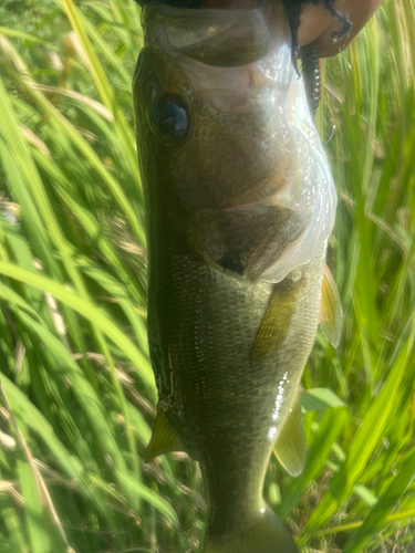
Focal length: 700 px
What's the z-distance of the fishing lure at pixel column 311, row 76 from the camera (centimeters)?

Estimated at 26.3 cm.

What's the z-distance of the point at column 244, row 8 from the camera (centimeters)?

Estimated at 22.7 cm.

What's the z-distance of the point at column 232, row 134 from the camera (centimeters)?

Estimated at 24.5 cm.

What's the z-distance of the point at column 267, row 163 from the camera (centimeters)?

Estimated at 25.0 cm.

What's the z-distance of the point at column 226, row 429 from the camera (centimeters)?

Estimated at 27.7 cm.

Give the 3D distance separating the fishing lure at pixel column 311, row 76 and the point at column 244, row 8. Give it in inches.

1.8 in

